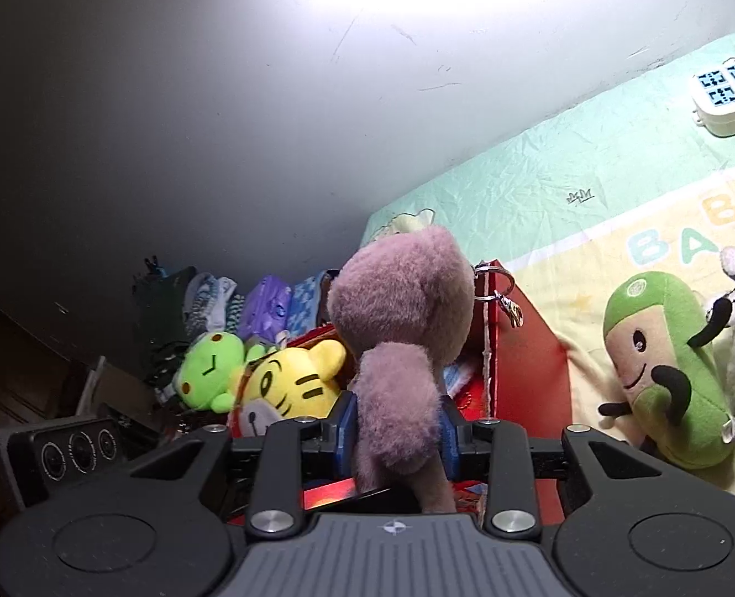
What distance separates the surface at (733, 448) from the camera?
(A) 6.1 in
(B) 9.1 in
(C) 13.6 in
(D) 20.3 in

A

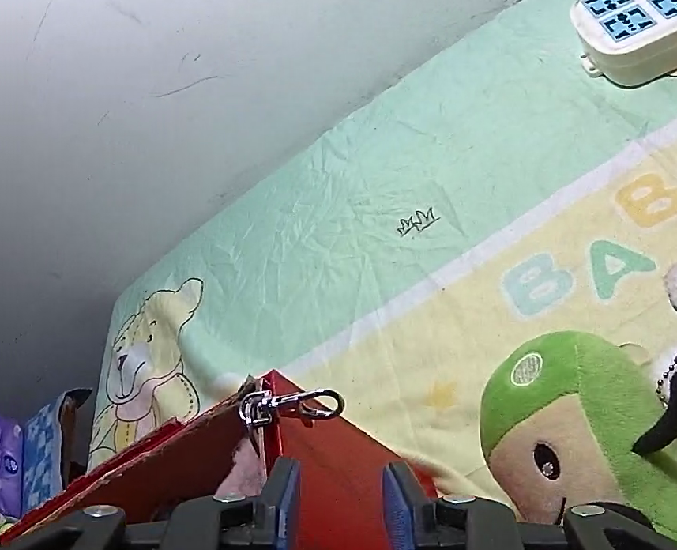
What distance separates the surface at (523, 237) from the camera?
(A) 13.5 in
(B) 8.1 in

A

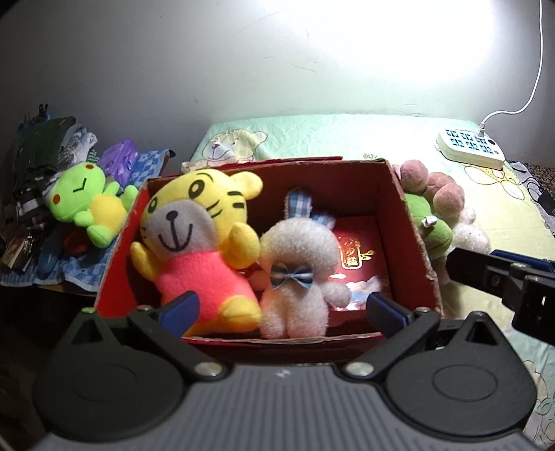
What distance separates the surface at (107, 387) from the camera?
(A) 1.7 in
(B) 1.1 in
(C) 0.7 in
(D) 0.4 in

A

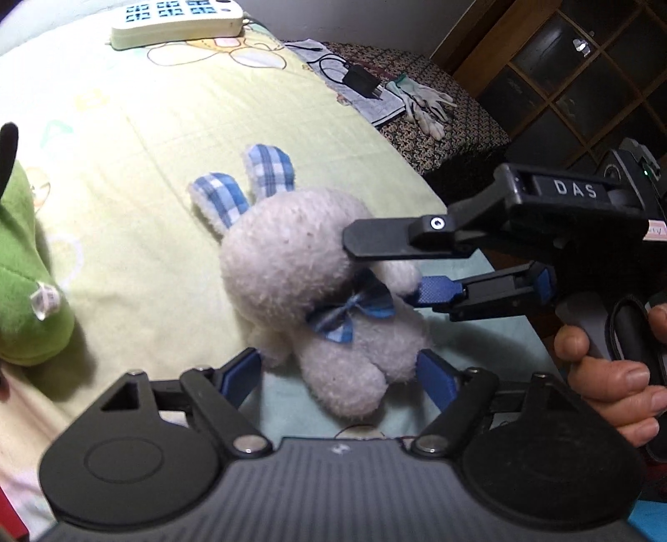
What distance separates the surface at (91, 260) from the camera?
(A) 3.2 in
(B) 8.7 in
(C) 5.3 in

C

